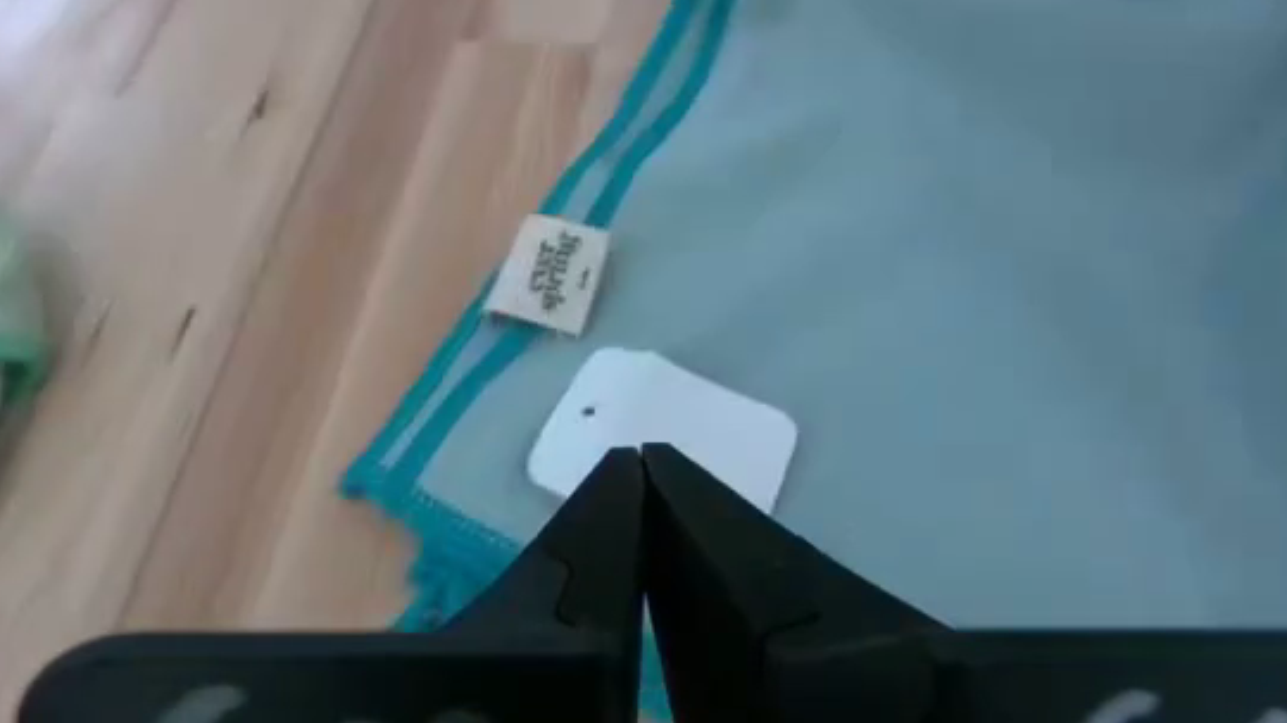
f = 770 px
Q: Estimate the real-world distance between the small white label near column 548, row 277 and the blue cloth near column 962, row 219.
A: 9.8 centimetres
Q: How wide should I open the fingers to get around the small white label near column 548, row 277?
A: 2.3 centimetres
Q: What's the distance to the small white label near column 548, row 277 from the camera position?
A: 18.7 centimetres
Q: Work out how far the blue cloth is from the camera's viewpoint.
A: 17.9 centimetres
